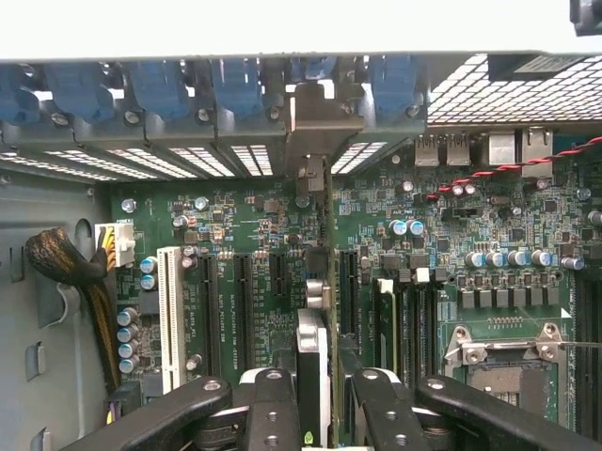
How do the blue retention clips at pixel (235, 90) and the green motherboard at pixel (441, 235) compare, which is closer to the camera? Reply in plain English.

For the blue retention clips at pixel (235, 90) versus the green motherboard at pixel (441, 235), closer to the camera is the blue retention clips.

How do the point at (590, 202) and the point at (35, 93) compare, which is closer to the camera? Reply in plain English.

For the point at (590, 202) versus the point at (35, 93), closer to the camera is the point at (35, 93).

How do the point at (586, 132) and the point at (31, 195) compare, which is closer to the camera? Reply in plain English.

For the point at (586, 132) versus the point at (31, 195), closer to the camera is the point at (31, 195).

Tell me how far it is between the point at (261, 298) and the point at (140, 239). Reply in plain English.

The point at (261, 298) and the point at (140, 239) sit about 0.078 meters from each other.

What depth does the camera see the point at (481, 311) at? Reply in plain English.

In this image, the depth of the point at (481, 311) is roughly 0.222 meters.

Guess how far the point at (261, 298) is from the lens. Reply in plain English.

Measured from the camera, the point at (261, 298) is 0.217 meters away.

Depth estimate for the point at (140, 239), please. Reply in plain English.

The point at (140, 239) lies at roughly 0.214 meters from the camera.

